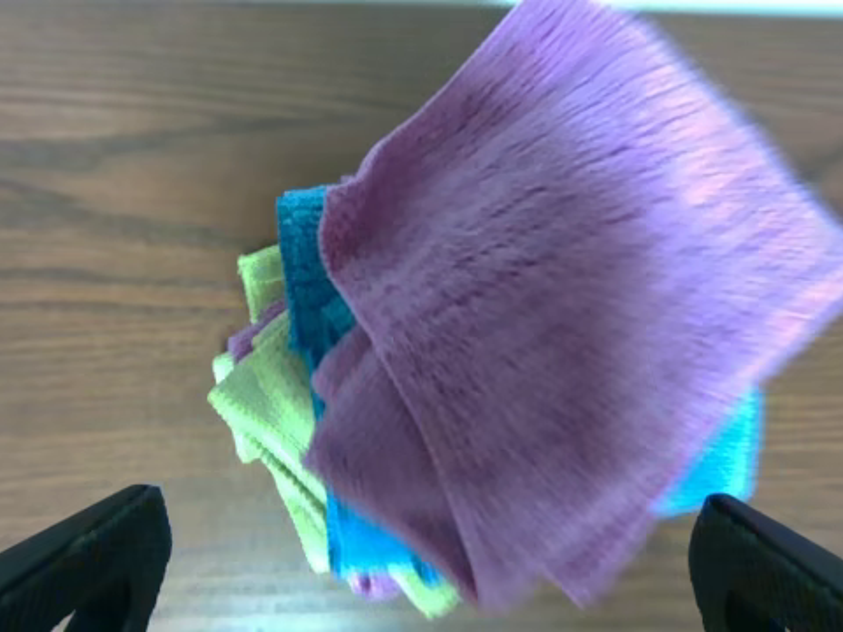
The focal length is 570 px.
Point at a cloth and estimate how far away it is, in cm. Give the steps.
Location: (590, 262)
Endpoints: (362, 510), (720, 100)
Size in the image = sqrt((720 - 362)^2 + (510 - 100)^2) = 544 px
True size: about 14.3 cm
Depth = focal length * true size / size in the image = 570 * 14.3 / 544 = 15.0 cm
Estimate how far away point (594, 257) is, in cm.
13.7
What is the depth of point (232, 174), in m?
0.27
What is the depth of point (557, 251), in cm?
13.7
